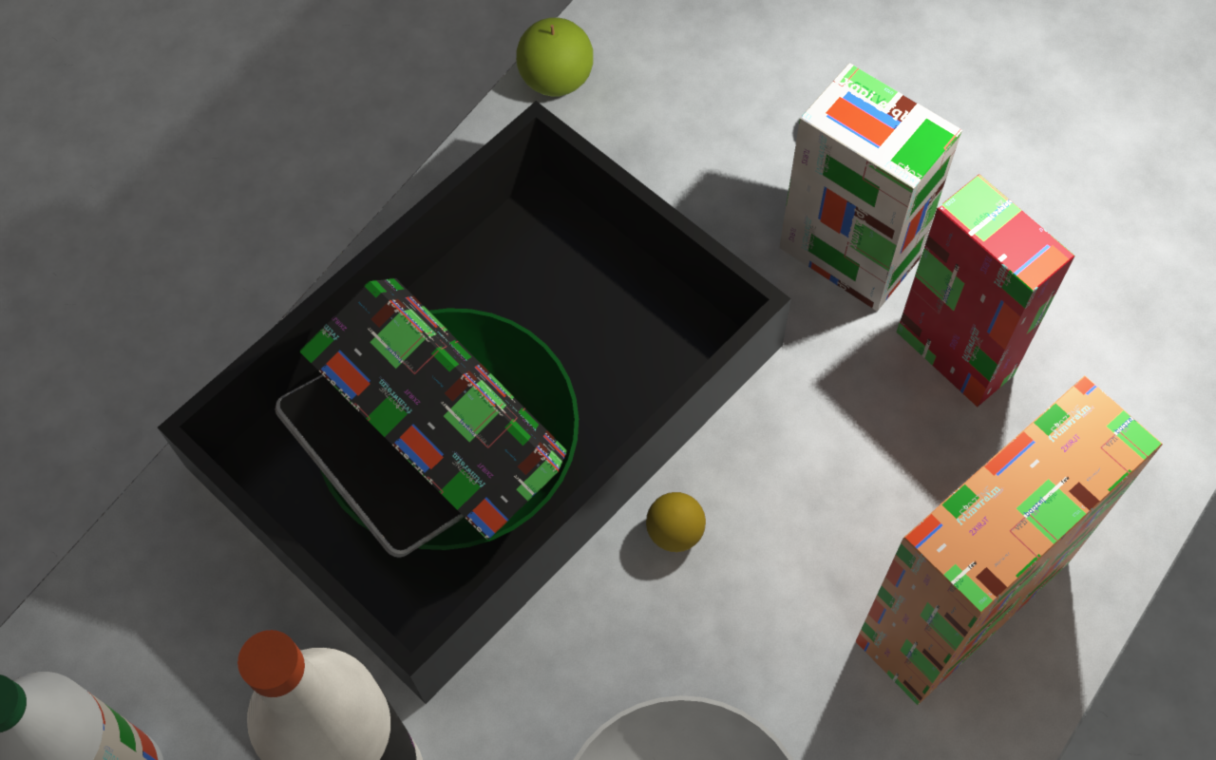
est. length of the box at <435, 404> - 7 inches.
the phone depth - 41 inches.
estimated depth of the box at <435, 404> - 38 inches.
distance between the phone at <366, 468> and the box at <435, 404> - 4 inches.
